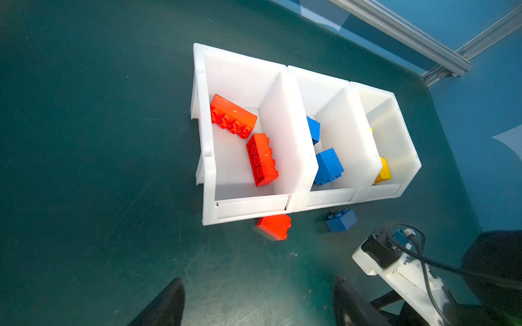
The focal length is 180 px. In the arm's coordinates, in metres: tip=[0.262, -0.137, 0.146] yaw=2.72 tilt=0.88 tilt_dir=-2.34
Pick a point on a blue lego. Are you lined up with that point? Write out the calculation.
Blue lego: at (341, 220)
Spot straight below the gripper: (210, 262)
Error right in the image ≈ 0.181 m
Error up in the image ≈ 0.047 m
Image right, in the arm's axes = (cos(yaw), sin(yaw)) = (cos(2.72), sin(2.72)) = (-0.912, 0.409)
Image up, in the arm's axes = (-sin(yaw), cos(yaw)) = (-0.409, -0.912)
Move = error right * image right + error up * image up = 0.181 * (-0.912, 0.409) + 0.047 * (-0.409, -0.912) = (-0.184, 0.031) m
Goal = tip + move = (0.262, -0.137) + (-0.184, 0.031) = (0.078, -0.106) m
Length of the move = sqrt((-0.184)^2 + 0.031^2) = 0.187 m
Lined up (within 0.02 m)? 0.187 >= 0.02, so no
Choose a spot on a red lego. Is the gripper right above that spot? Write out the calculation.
Red lego: at (275, 225)
Spot straight below the gripper: (210, 262)
Error right in the image ≈ 0.078 m
Error up in the image ≈ 0.039 m
Image right, in the arm's axes = (cos(yaw), sin(yaw)) = (cos(2.72), sin(2.72)) = (-0.912, 0.409)
Image up, in the arm's axes = (-sin(yaw), cos(yaw)) = (-0.409, -0.912)
Move = error right * image right + error up * image up = 0.078 * (-0.912, 0.409) + 0.039 * (-0.409, -0.912) = (-0.087, -0.004) m
Goal = tip + move = (0.262, -0.137) + (-0.087, -0.004) = (0.175, -0.141) m
Length of the move = sqrt((-0.087)^2 + (-0.004)^2) = 0.087 m
Lined up (within 0.02 m)? 0.087 >= 0.02, so no
